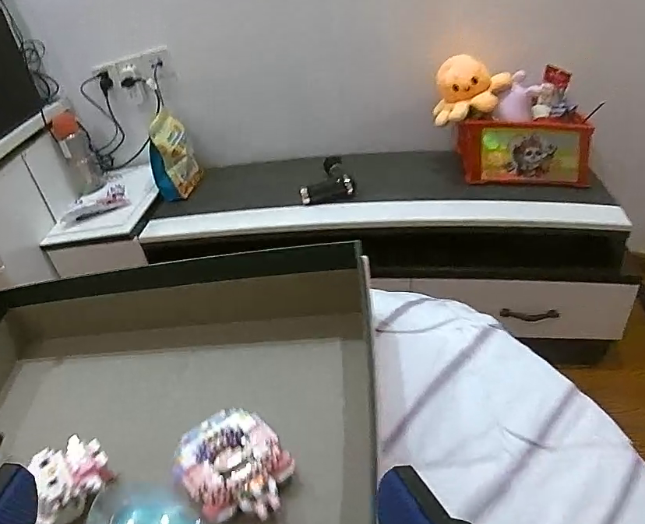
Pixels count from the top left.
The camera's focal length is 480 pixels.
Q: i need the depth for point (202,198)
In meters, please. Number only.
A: 1.205
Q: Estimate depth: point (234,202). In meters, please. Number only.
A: 1.158
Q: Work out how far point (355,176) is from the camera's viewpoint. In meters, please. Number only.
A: 1.187
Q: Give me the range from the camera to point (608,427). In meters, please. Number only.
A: 0.227
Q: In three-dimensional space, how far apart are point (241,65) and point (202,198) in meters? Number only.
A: 0.378
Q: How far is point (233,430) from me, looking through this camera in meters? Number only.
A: 0.224
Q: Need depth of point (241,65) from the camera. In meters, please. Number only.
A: 1.198
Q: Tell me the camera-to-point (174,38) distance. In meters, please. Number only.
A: 1.157
